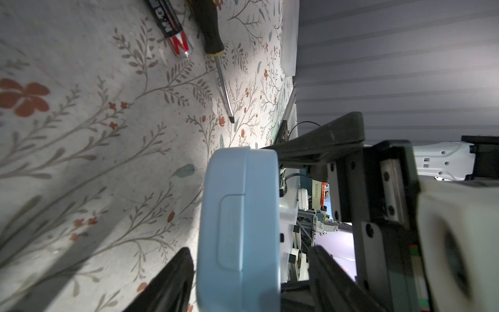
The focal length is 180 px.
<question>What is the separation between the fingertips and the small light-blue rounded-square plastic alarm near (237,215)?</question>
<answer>Approximately 3.4 centimeters.</answer>
